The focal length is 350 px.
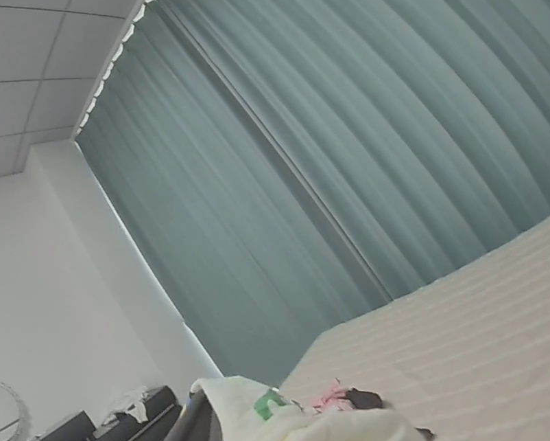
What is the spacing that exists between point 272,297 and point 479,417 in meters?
1.803

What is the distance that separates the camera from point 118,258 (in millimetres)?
2767

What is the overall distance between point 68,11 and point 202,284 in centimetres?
217.1

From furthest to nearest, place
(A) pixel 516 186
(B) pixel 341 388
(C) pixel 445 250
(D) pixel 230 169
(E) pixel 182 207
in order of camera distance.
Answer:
(E) pixel 182 207
(D) pixel 230 169
(C) pixel 445 250
(A) pixel 516 186
(B) pixel 341 388

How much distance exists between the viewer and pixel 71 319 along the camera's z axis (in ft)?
8.401

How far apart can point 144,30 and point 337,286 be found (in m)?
2.211

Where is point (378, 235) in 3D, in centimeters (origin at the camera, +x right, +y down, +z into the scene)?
(56.5, 8.5, 192.2)

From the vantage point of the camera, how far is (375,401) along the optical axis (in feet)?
2.820

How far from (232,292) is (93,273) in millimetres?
1146

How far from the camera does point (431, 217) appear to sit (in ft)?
5.771

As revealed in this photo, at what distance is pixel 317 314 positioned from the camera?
224.8 centimetres

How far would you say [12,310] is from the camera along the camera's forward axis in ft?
7.384

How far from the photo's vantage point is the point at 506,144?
149.2cm

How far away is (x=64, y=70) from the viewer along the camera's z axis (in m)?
2.244

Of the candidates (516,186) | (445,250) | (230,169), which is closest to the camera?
(516,186)

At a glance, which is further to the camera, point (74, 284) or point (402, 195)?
point (74, 284)

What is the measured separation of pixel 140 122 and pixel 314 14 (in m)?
1.528

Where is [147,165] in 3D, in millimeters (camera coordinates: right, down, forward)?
(-983, -422, 2619)

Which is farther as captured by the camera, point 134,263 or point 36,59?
point 134,263

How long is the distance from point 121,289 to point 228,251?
969mm

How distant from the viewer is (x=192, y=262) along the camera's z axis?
2661mm

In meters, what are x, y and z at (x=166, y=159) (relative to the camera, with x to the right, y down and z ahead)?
(-0.788, -0.449, 2.498)

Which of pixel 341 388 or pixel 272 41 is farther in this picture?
pixel 272 41
